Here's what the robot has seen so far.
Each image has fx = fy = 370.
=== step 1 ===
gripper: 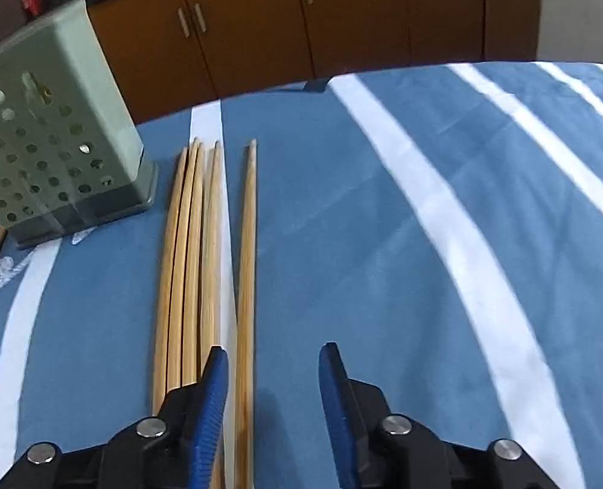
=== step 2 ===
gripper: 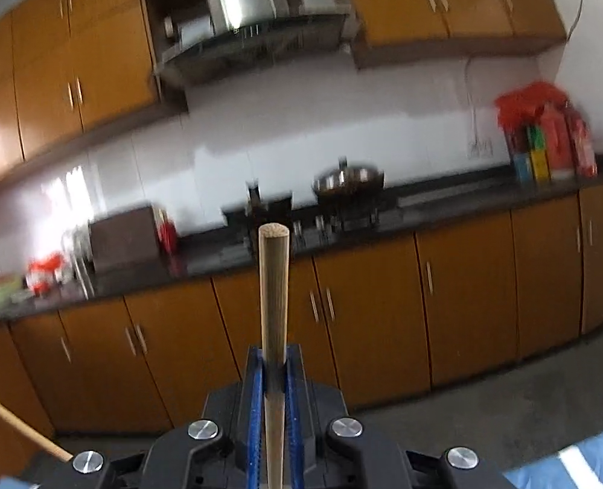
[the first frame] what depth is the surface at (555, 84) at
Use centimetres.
30.6

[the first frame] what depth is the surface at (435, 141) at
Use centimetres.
24.6

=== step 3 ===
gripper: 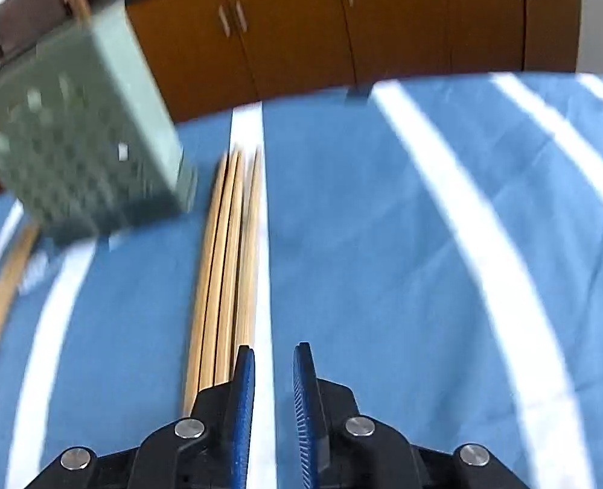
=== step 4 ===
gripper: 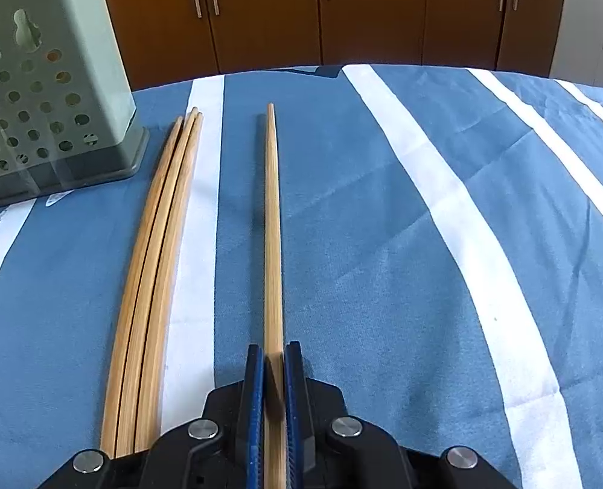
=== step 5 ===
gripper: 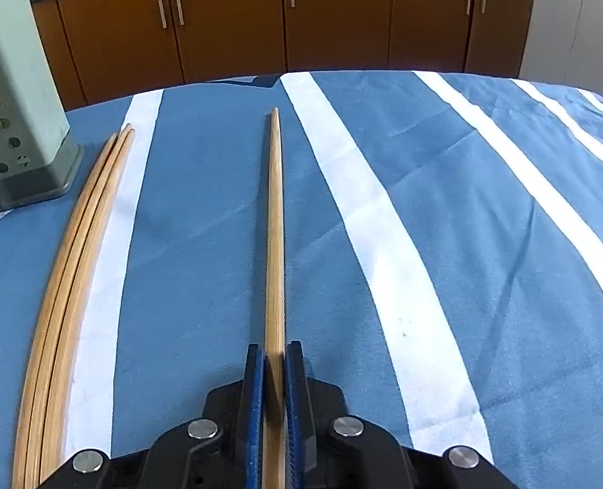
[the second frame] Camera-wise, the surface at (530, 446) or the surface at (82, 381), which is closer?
surface at (530, 446)

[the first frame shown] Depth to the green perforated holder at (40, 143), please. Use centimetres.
18.2

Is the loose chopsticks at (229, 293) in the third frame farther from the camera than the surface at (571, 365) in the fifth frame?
Yes

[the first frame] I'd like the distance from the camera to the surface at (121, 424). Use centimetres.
14.0

